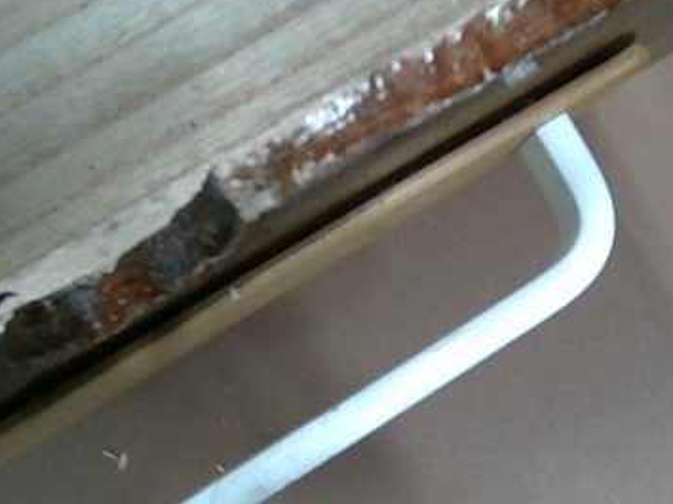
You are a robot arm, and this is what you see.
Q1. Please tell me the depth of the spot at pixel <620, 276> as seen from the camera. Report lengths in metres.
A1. 0.284 m

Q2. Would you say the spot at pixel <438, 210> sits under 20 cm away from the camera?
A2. no

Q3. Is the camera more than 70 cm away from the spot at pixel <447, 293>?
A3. no

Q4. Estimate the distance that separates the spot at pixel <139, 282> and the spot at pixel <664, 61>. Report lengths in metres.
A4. 0.265 m

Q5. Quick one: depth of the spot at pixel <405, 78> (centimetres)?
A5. 11.2 cm

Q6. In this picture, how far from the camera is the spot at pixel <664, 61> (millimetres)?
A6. 302 mm

